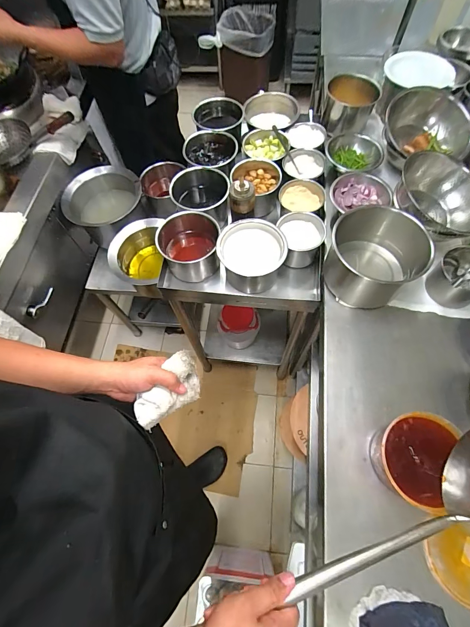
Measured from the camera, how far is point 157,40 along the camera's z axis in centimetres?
101.6

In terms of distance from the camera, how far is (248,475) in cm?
123.0

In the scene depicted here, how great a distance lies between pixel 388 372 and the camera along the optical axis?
24.18 inches

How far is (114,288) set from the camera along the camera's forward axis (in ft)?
3.529

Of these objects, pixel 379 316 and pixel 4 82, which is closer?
pixel 379 316

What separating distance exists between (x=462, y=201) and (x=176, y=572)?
0.928m

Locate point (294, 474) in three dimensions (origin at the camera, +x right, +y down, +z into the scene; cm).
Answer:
(21.5, 58.7, 111.0)

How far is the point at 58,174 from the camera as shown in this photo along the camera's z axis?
1074mm

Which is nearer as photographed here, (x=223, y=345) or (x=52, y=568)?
(x=52, y=568)

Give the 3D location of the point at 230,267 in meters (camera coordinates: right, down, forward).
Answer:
(-0.009, -0.103, 0.675)

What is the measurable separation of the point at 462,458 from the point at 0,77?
5.268ft

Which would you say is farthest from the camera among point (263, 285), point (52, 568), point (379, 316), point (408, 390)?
point (263, 285)

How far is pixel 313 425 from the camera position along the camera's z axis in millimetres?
941

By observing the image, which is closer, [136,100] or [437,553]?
[437,553]

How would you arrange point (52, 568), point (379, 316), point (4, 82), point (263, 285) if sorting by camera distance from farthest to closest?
point (4, 82)
point (263, 285)
point (379, 316)
point (52, 568)

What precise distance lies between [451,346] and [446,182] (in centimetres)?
36.8

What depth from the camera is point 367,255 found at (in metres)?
0.708

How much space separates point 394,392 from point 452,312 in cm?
23.0

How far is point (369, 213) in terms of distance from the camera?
24.75 inches

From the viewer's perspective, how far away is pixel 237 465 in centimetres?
125.4

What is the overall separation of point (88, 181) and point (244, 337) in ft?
2.596

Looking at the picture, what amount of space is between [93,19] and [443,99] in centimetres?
89.4

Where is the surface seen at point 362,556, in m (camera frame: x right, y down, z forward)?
(0.153, 0.293, 0.368)
